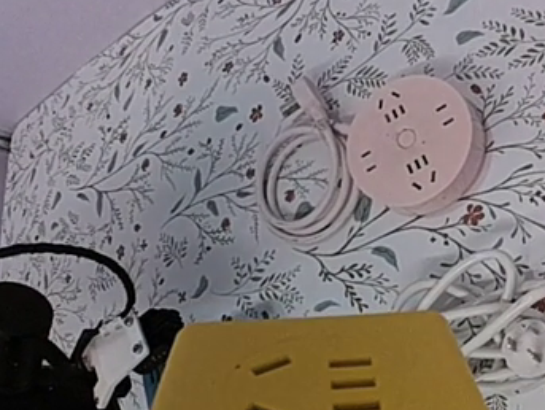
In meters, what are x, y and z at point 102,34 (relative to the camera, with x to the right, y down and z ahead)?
(-0.247, -0.250, 0.740)

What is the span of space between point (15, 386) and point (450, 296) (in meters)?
0.31

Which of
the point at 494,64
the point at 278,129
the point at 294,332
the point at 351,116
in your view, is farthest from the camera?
the point at 278,129

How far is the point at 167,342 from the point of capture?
0.38 metres

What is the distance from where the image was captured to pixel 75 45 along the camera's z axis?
75.5cm

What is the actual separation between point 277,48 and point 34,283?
0.51m

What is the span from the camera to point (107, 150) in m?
0.69

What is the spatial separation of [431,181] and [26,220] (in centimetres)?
69.1

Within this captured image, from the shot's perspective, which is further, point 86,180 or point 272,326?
point 86,180

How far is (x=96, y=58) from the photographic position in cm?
78.7

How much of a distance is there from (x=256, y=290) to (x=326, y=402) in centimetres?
39.1

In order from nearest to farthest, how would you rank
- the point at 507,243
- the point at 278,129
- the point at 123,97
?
the point at 507,243
the point at 278,129
the point at 123,97

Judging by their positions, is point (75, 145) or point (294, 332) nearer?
point (294, 332)

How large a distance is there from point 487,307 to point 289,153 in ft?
0.77

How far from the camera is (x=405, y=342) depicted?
0.10 metres

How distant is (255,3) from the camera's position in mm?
569

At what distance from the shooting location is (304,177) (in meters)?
0.47

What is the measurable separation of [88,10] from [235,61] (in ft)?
0.89

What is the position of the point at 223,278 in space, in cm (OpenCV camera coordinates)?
(-4.6, 6.8, 50.1)

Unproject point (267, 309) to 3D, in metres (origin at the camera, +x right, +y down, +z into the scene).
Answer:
(-0.004, 0.089, 0.459)

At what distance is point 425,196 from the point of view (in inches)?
14.06

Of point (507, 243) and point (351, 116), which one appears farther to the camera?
point (351, 116)

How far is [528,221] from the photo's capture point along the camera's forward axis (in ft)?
1.09
